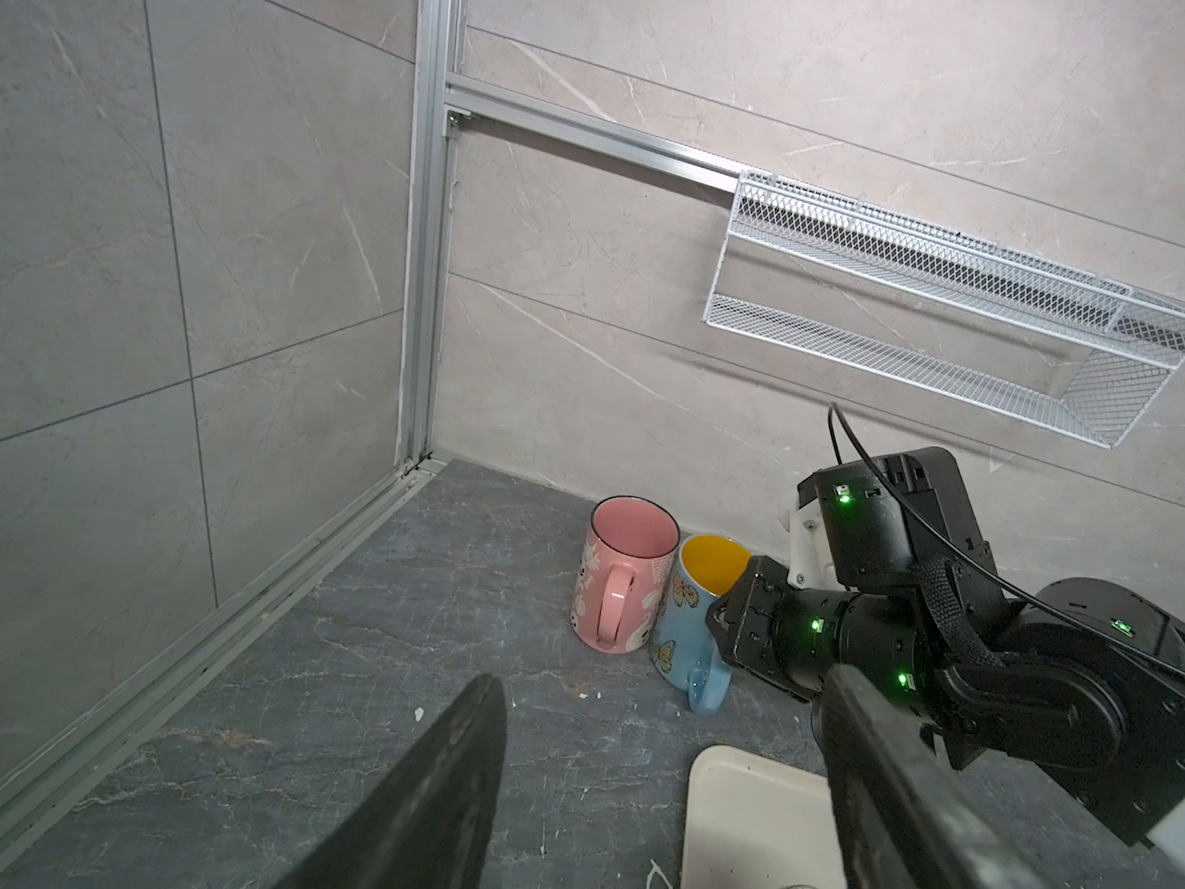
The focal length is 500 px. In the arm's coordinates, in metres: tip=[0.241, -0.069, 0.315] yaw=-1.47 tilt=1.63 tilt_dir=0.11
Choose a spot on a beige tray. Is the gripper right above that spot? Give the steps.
Beige tray: pixel (762, 841)
Spot straight below the gripper: below the picture
Gap right in the picture ≈ 0.165 m
Gap up in the picture ≈ 0.157 m
Picture right, in the arm's axes = (cos(yaw), sin(yaw)) = (cos(-1.47), sin(-1.47)) = (0.101, -0.995)
Picture up, in the arm's axes = (-sin(yaw), cos(yaw)) = (0.995, 0.101)
Move = gap right · picture right + gap up · picture up = 0.165 · (0.101, -0.995) + 0.157 · (0.995, 0.101) = (0.173, -0.148) m
Target = tip + move = (0.241, -0.069) + (0.173, -0.148) = (0.414, -0.217) m
Length of the move = √(0.173² + (-0.148)²) = 0.228 m
Lined up (within 0.02 m)? 0.228 ≥ 0.02, so no
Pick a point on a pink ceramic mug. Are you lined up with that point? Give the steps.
Pink ceramic mug: pixel (614, 616)
Spot straight below the gripper: below the picture
Gap right in the picture ≈ 0.022 m
Gap up in the picture ≈ 0.242 m
Picture right, in the arm's axes = (cos(yaw), sin(yaw)) = (cos(-1.47), sin(-1.47)) = (0.101, -0.995)
Picture up, in the arm's axes = (-sin(yaw), cos(yaw)) = (0.995, 0.101)
Move = gap right · picture right + gap up · picture up = 0.022 · (0.101, -0.995) + 0.242 · (0.995, 0.101) = (0.243, 0.003) m
Target = tip + move = (0.241, -0.069) + (0.243, 0.003) = (0.484, -0.066) m
Length of the move = √(0.243² + 0.003²) = 0.243 m
Lined up (within 0.02 m)? 0.243 ≥ 0.02, so no
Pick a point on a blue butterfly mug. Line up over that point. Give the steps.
Blue butterfly mug: pixel (712, 560)
Spot straight below the gripper: below the picture
Gap right in the picture ≈ 0.114 m
Gap up in the picture ≈ 0.334 m
Picture right, in the arm's axes = (cos(yaw), sin(yaw)) = (cos(-1.47), sin(-1.47)) = (0.101, -0.995)
Picture up, in the arm's axes = (-sin(yaw), cos(yaw)) = (0.995, 0.101)
Move = gap right · picture right + gap up · picture up = 0.114 · (0.101, -0.995) + 0.334 · (0.995, 0.101) = (0.344, -0.080) m
Target = tip + move = (0.241, -0.069) + (0.344, -0.080) = (0.585, -0.149) m
Length of the move = √(0.344² + (-0.080)²) = 0.353 m
Lined up to begin with (within 0.02 m)? 0.353 ≥ 0.02, so no
